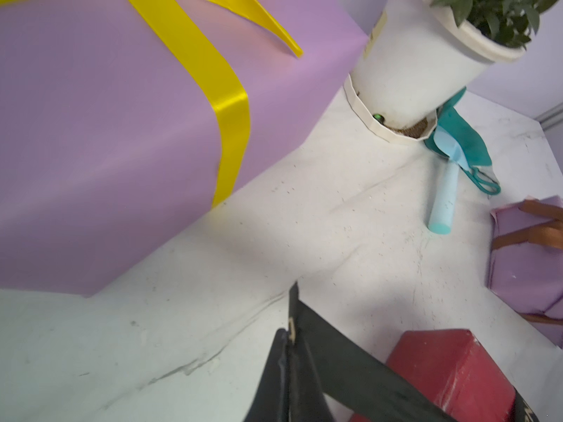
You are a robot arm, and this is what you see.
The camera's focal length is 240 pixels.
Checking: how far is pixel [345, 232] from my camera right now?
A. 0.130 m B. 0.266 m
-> B.
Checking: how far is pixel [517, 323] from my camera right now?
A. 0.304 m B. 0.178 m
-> A.
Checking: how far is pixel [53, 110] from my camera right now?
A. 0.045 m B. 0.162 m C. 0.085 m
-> C.
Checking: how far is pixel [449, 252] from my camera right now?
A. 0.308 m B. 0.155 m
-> A.
